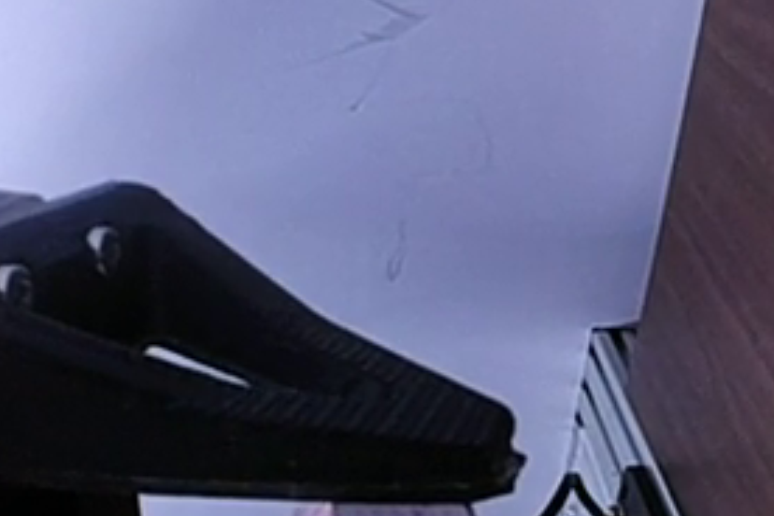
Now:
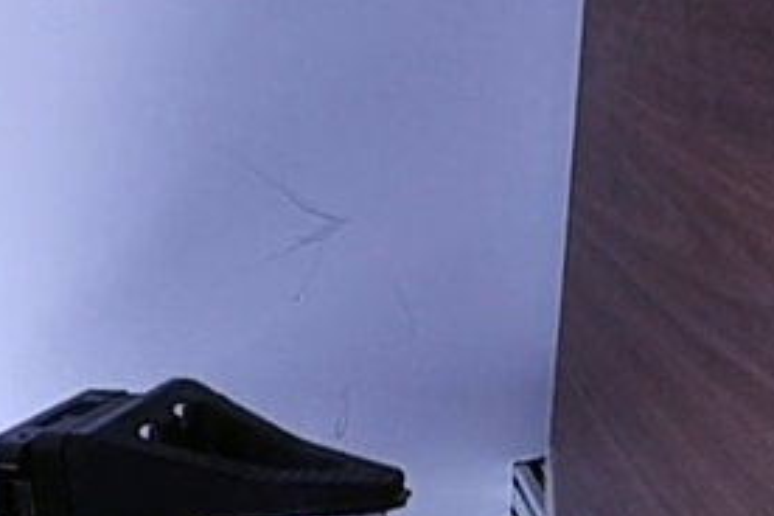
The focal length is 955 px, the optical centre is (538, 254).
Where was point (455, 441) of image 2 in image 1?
[525, 296]
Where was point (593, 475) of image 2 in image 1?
[696, 352]
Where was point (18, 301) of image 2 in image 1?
[17, 92]
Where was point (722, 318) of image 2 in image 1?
out of view
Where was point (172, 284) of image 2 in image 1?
[203, 80]
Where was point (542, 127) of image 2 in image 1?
out of view
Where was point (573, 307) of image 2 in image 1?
[695, 146]
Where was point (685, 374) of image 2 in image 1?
out of view
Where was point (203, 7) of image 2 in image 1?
out of view
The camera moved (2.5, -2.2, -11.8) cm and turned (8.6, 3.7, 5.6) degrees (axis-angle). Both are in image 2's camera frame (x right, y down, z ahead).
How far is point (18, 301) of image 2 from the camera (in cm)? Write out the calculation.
Same point in image 1: (17, 92)
Lens distortion: too large to triangulate
Depth ≈ 59.3 cm
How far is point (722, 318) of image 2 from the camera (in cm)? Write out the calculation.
Same point in image 1: out of view, so can't triangulate
Depth ≈ 42.5 cm
